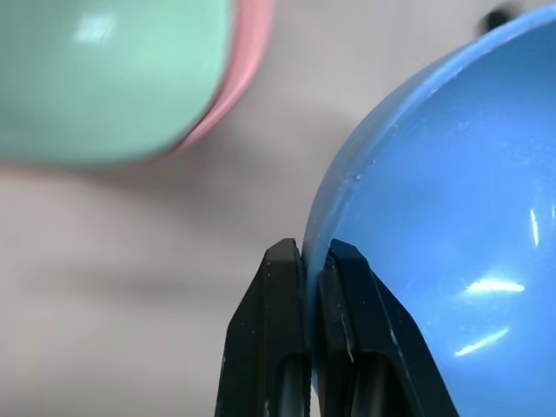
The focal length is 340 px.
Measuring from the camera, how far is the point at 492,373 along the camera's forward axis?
13.6 cm

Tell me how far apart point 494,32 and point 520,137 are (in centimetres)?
7.0

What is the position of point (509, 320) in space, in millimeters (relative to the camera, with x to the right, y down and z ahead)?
(95, 45, 137)

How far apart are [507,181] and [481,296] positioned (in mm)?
46

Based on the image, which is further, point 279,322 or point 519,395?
point 519,395

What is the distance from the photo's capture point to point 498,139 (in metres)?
0.117

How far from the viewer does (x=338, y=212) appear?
0.070m

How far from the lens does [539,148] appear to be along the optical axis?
0.119 metres

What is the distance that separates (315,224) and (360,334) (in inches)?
0.98

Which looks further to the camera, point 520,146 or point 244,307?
point 520,146

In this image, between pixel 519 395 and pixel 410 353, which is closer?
pixel 410 353

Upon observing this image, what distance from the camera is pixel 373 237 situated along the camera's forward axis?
0.115m

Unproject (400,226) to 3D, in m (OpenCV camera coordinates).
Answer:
(0.043, 0.006, 0.118)

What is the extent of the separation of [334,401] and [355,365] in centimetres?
1.0

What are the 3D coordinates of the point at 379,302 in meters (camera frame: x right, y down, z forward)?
(0.021, 0.019, 0.067)

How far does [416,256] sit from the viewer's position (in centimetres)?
12.5

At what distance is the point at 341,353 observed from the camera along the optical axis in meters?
0.061

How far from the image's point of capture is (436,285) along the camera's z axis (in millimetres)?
130

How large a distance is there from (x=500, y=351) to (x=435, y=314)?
35 mm

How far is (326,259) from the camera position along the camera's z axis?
7.8cm
